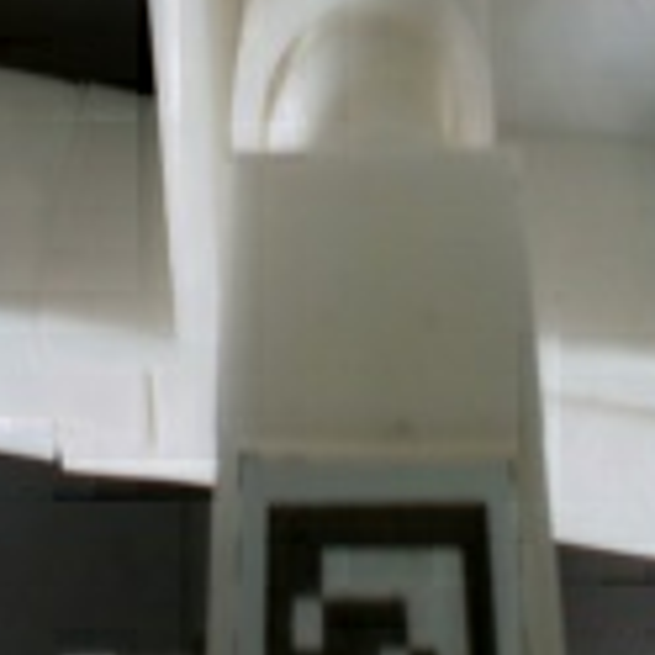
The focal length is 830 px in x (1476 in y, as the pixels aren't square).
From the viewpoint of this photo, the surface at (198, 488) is 188 mm away.
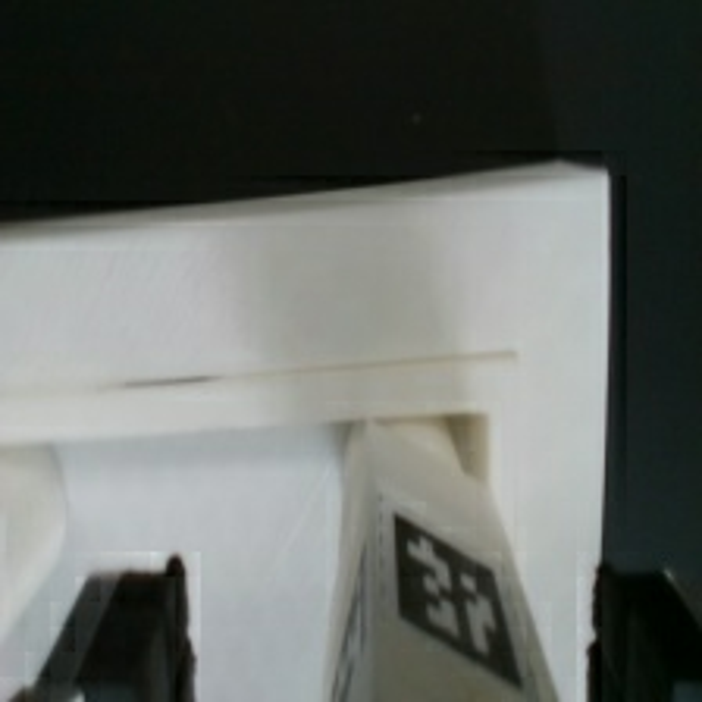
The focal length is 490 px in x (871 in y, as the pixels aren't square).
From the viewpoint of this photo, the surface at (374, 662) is 69 mm away.
